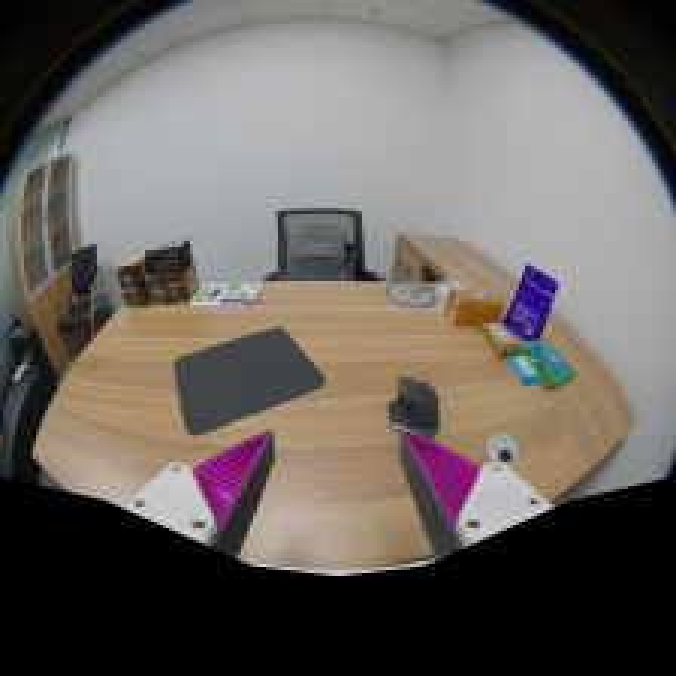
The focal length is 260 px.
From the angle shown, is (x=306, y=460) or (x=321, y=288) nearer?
(x=306, y=460)

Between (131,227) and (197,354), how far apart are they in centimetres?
196.4

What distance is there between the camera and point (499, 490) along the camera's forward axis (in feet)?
0.251

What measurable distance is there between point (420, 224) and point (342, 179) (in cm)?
66.2

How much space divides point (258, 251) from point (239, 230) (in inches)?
8.32

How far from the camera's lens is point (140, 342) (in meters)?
0.507

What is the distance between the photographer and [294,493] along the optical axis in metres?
0.290

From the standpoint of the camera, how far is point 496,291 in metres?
0.864

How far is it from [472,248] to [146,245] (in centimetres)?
238.2

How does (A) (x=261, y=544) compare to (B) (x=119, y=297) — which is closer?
(A) (x=261, y=544)

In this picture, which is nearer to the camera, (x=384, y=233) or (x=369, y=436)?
(x=369, y=436)

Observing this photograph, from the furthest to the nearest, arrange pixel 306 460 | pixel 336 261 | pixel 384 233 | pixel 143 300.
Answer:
pixel 384 233, pixel 336 261, pixel 143 300, pixel 306 460

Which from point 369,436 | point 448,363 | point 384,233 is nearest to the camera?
point 369,436

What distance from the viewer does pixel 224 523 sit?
69 millimetres

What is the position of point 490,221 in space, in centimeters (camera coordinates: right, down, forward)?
(87.2, -66.2, 122.6)

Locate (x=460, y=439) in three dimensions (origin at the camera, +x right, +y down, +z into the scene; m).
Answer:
(0.192, 0.161, 0.363)

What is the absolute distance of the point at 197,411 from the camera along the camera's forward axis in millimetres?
375

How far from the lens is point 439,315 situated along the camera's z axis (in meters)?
0.679

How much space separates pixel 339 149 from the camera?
1431 millimetres

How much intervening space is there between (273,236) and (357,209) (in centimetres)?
62.5

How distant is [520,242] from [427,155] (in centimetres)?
97.5

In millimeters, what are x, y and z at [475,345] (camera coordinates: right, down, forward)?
(326, 20, 571)

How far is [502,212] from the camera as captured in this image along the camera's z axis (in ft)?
3.633
